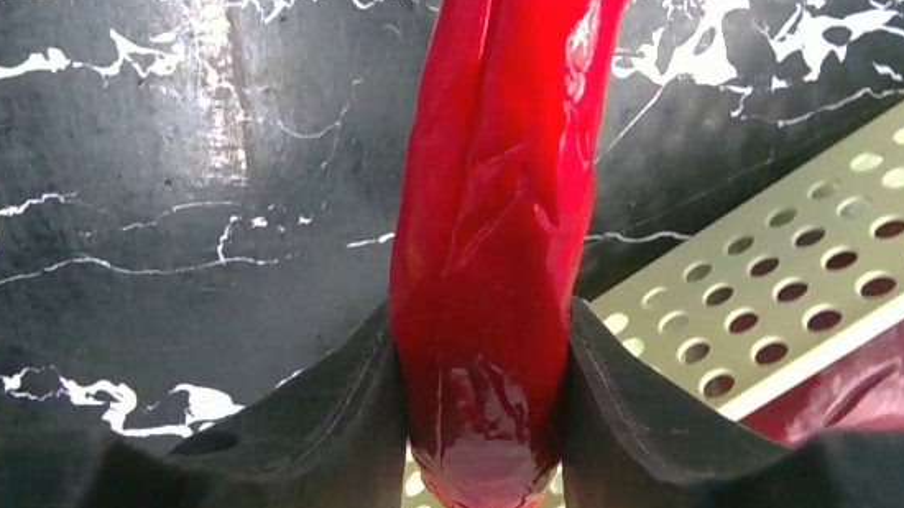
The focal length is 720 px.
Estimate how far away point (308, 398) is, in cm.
8.8
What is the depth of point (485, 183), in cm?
8.6
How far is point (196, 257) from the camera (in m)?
0.218
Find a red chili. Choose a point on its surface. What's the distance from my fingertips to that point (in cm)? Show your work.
Where the fingertips would meet: pixel (455, 295), depth ≈ 14.9 cm
Red chili: pixel (508, 114), depth ≈ 8.2 cm
Ahead = object depth − fingertip depth = 8.2 − 14.9 = -6.7 cm
Right of the fingertips ≈ 1.0 cm
Down from the fingertips ≈ -2.9 cm
Straight-line distance = √(ahead² + right² + down²) = √((-6.7)² + 1.0² + (-2.9)²) = 7.4 cm
